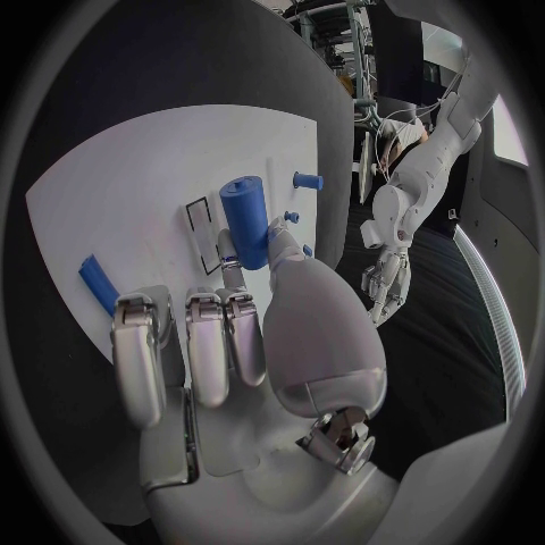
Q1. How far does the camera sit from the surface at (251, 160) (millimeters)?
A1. 160 mm.

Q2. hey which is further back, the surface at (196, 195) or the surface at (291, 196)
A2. The surface at (291, 196).

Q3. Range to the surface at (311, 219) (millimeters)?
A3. 326 mm.

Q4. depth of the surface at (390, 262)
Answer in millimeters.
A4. 256 mm.

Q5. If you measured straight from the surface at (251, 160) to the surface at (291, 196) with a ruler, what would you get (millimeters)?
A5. 96 mm.

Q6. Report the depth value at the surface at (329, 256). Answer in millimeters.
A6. 540 mm.

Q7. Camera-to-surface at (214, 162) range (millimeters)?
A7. 127 mm.

